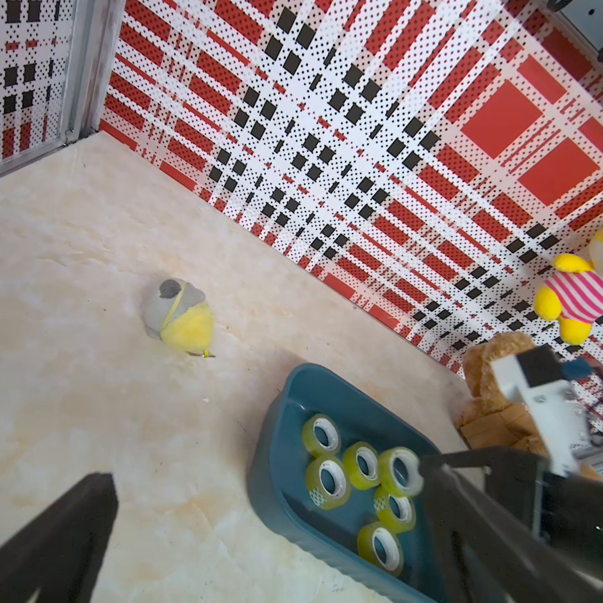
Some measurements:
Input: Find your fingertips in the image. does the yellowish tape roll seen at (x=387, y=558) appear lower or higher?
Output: lower
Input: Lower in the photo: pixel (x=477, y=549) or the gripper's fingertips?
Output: pixel (x=477, y=549)
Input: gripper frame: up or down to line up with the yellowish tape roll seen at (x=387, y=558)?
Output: down
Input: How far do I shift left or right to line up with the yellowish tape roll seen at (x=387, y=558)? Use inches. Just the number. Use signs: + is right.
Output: 5.0
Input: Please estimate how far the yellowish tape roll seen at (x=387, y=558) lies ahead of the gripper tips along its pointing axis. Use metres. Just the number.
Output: 0.145
